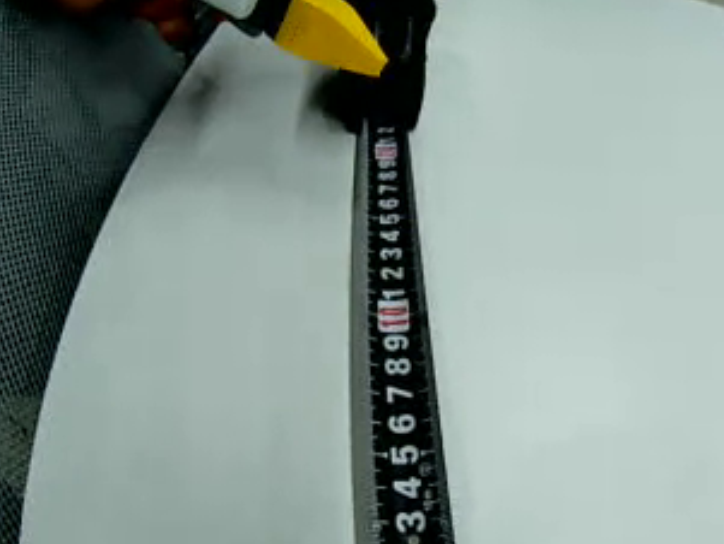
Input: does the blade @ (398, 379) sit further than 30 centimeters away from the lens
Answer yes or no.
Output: No
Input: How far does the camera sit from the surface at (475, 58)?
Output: The depth is 31.9 centimeters.
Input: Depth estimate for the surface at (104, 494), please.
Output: 14.9 centimeters, roughly.
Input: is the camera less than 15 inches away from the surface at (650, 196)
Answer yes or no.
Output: Yes
